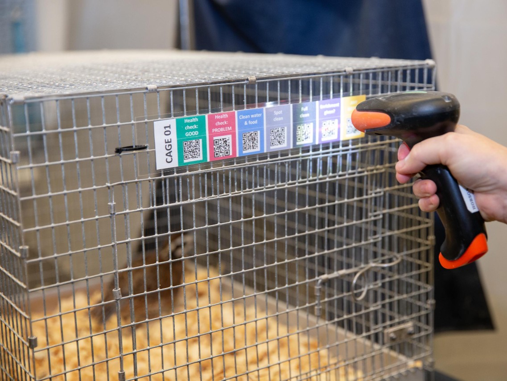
The breadth of the barcode scanner is about 5.6 centimetres.
Measured across, the brown speckled bird comes to 9.8 centimetres.
In this image, the depth of the barcode scanner is roughly 87.8 centimetres.
